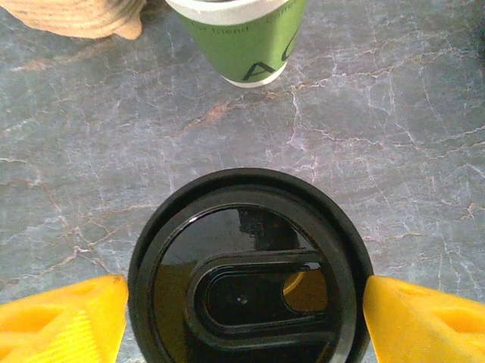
[request] depth check: moving the lid at (x=251, y=268) to the cup at (x=245, y=37), does it go closer to the camera or farther from it?
[reply] Farther.
[request] which way vertically in the image should the gripper go to back away from the cup at (x=245, y=37), down or up?
[reply] Down.
[request] To get the lid at (x=251, y=268) onto the cup at (x=245, y=37), is the required image direction down or up?
[reply] Up.
